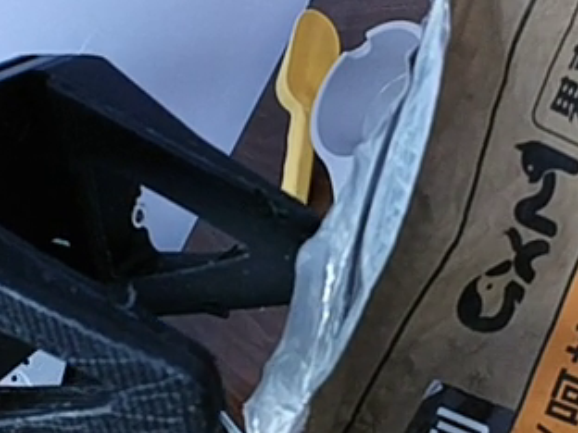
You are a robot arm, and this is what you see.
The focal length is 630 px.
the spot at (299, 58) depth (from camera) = 62.6 cm
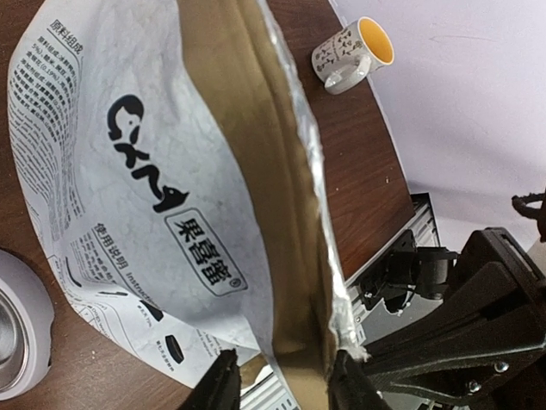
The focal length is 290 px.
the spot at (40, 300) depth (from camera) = 22.1 cm
